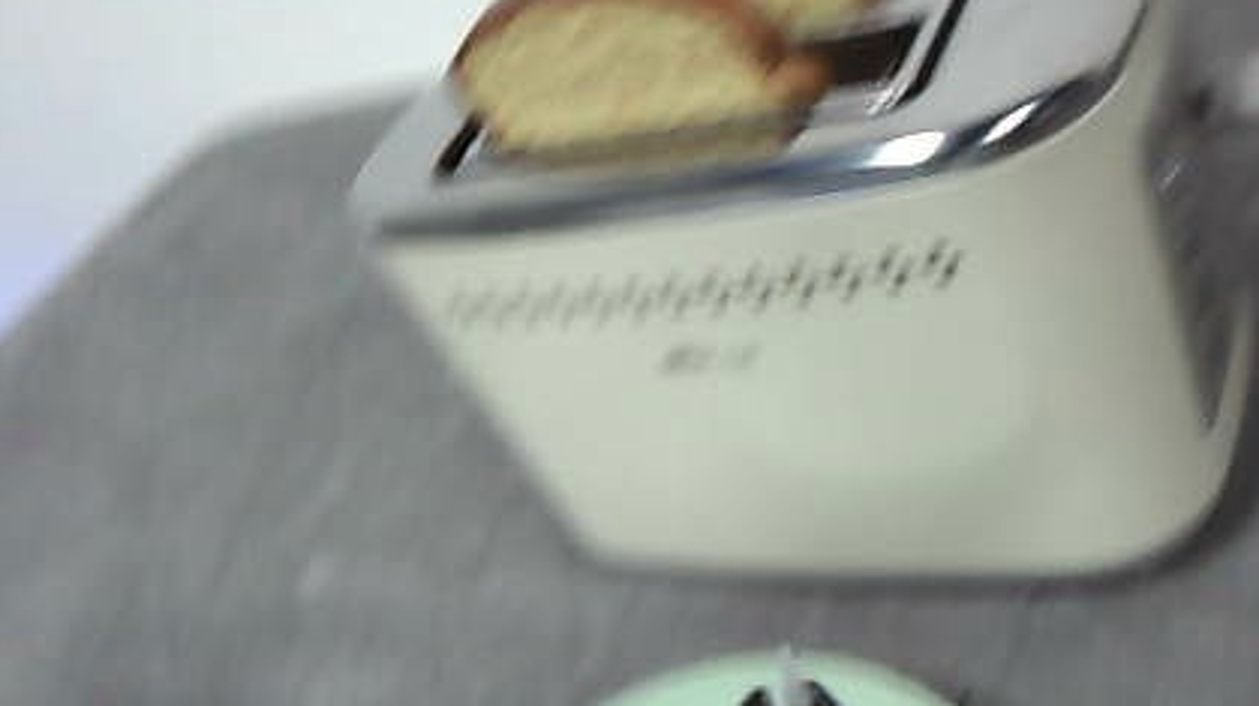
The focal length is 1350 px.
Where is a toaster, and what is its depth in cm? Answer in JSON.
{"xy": [929, 337], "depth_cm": 36.3}
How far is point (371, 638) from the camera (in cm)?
55.5
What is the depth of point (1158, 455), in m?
0.394
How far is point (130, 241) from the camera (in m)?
0.977
